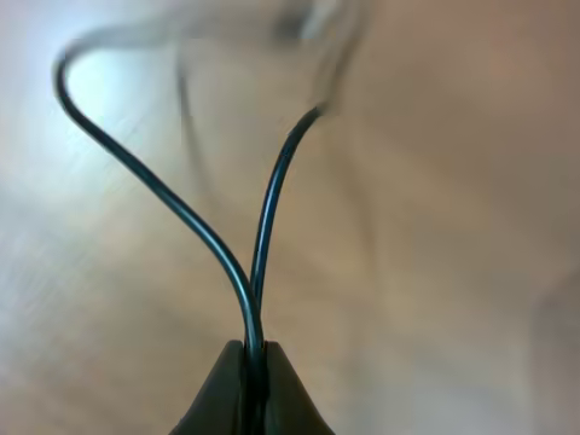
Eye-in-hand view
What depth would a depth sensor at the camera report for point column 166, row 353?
It's 8.0 inches away.

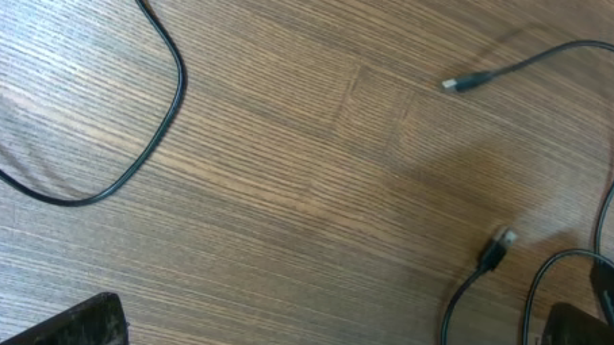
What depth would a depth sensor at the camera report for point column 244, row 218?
It's 10.1 inches away.

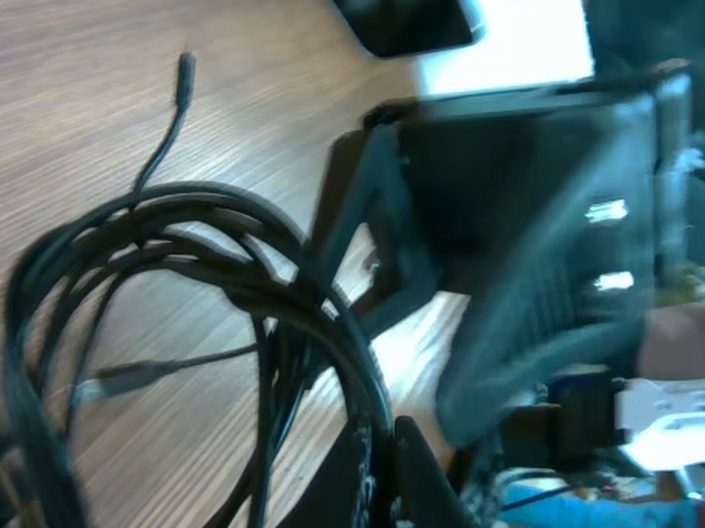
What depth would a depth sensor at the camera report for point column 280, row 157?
It's 15.7 inches away.

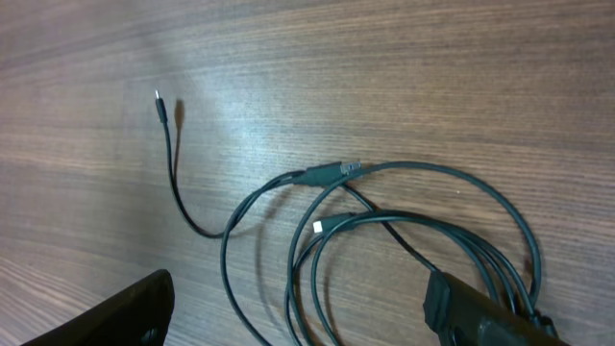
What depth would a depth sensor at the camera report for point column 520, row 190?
It's 7.1 inches away.

